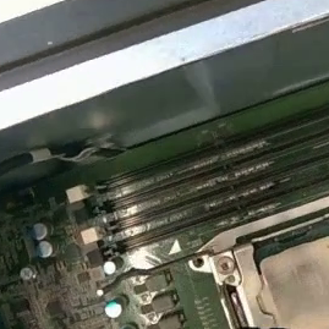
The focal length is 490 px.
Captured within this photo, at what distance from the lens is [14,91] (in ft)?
0.31

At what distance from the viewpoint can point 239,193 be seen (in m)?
0.23

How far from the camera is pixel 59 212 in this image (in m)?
0.25

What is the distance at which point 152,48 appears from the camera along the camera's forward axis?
0.09 meters

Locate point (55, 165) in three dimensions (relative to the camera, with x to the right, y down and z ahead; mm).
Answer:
(-49, 1, 231)

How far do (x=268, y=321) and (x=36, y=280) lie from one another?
115 millimetres

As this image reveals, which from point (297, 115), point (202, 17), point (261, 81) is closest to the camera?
point (202, 17)

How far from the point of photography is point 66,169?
0.803 feet

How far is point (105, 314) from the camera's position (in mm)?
243

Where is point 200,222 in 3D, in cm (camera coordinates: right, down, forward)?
(1.8, 2.8, 23.5)

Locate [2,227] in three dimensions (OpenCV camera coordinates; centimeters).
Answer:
(-7.9, 3.1, 25.3)

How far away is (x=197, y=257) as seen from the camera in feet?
0.77

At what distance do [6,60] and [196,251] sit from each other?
0.16 meters

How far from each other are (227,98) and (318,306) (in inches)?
4.15

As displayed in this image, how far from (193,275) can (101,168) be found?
6.9cm

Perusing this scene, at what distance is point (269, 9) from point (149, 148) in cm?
15.8

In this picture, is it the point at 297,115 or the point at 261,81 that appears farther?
the point at 297,115

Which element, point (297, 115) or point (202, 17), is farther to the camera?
point (297, 115)

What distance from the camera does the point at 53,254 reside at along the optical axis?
24.7 centimetres

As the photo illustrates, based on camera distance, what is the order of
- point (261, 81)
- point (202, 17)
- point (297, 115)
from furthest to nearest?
point (297, 115) > point (261, 81) > point (202, 17)

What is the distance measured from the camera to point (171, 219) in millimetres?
238

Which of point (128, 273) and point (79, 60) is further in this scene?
point (128, 273)

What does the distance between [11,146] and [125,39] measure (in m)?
0.10
